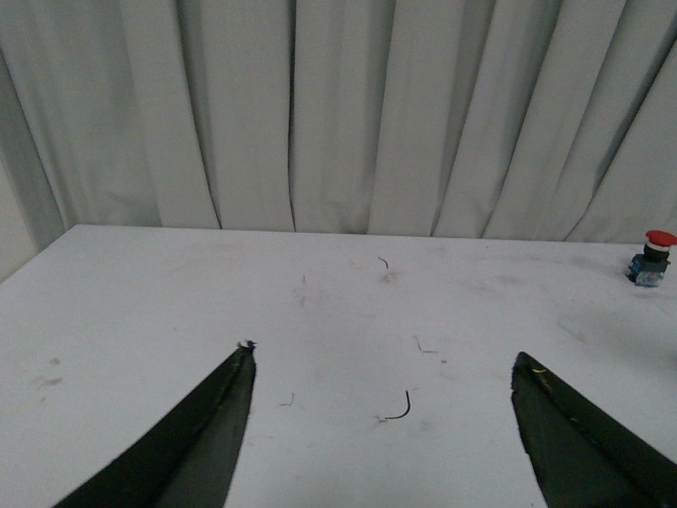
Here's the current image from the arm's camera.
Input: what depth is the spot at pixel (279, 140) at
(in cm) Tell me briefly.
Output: Maybe 59.9cm.
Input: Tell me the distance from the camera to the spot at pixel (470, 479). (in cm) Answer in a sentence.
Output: Its depth is about 34.8cm.
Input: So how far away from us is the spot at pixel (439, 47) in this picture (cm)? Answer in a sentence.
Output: I'd say 51.9cm.
